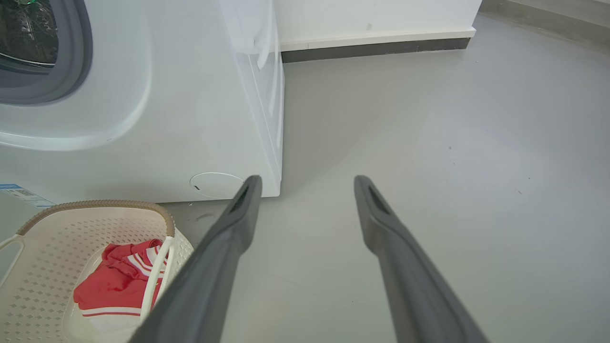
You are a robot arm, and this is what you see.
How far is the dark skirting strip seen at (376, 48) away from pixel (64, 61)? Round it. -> 87 centimeters.
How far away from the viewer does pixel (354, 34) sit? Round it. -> 82 centimeters.
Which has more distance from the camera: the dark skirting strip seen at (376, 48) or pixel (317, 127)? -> The dark skirting strip seen at (376, 48).
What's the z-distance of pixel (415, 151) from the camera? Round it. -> 61 centimeters.
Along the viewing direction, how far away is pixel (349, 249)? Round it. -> 48 centimeters.
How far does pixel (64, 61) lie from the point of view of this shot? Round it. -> 26 centimeters.
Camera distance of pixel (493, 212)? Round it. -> 50 centimeters.
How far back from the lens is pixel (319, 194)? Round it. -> 56 centimeters.
